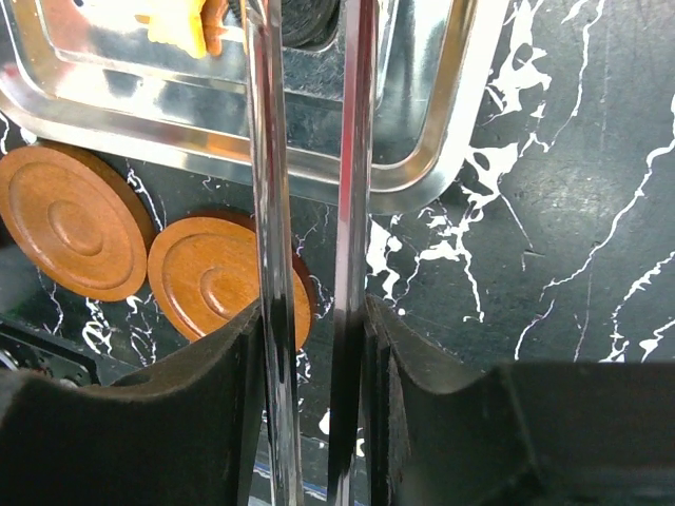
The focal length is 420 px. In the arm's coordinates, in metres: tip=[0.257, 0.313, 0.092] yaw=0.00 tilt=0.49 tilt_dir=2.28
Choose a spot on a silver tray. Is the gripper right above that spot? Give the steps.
Silver tray: at (85, 81)
Going straight down, the gripper lands at: (315, 303)
Offset right in the picture ≈ -0.154 m
Offset up in the picture ≈ 0.059 m
Picture right, in the arm's axes = (cos(yaw), sin(yaw)) = (cos(0.00), sin(0.00)) = (1.000, 0.000)
Picture up, in the arm's axes = (-sin(yaw), cos(yaw)) = (0.000, 1.000)
Move = offset right · picture right + offset up · picture up = -0.154 · (1.000, 0.000) + 0.059 · (0.000, 1.000) = (-0.154, 0.059) m
Target = tip + move = (0.257, 0.313) + (-0.154, 0.059) = (0.103, 0.372) m
Length of the move = √((-0.154)² + 0.059²) = 0.165 m
Lined up (within 0.02 m)? 0.165 ≥ 0.02, so no
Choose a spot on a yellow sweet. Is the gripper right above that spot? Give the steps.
Yellow sweet: at (174, 23)
Going straight down, the gripper lands at: (315, 303)
Offset right in the picture ≈ -0.084 m
Offset up in the picture ≈ 0.087 m
Picture right, in the arm's axes = (cos(yaw), sin(yaw)) = (cos(0.00), sin(0.00)) = (1.000, 0.000)
Picture up, in the arm's axes = (-sin(yaw), cos(yaw)) = (0.000, 1.000)
Move = offset right · picture right + offset up · picture up = -0.084 · (1.000, 0.000) + 0.087 · (0.000, 1.000) = (-0.084, 0.087) m
Target = tip + move = (0.257, 0.313) + (-0.084, 0.087) = (0.173, 0.400) m
Length of the move = √((-0.084)² + 0.087²) = 0.121 m
Lined up (within 0.02 m)? 0.121 ≥ 0.02, so no
